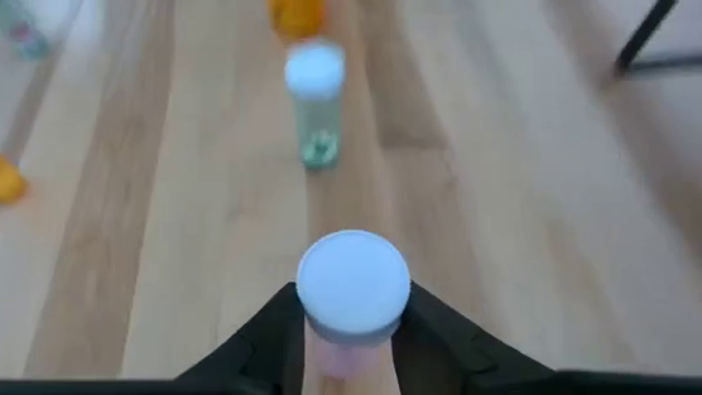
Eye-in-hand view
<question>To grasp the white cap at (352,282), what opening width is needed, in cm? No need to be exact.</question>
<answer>3</answer>
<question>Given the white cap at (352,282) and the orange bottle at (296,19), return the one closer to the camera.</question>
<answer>white cap</answer>
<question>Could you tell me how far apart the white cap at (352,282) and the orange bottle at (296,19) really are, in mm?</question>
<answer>242</answer>
